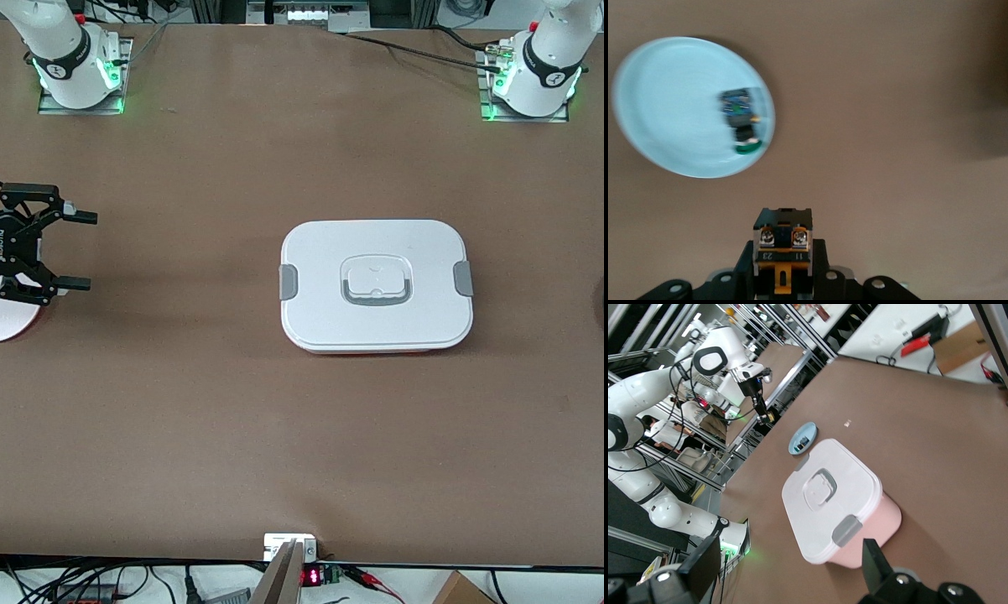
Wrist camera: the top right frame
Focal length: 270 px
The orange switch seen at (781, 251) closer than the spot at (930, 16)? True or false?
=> true
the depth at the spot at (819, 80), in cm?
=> 33.8
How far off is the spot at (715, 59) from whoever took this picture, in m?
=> 0.311
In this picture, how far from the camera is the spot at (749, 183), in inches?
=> 16.0
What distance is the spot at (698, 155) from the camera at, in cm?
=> 37.1
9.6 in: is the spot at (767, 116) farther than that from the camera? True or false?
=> true
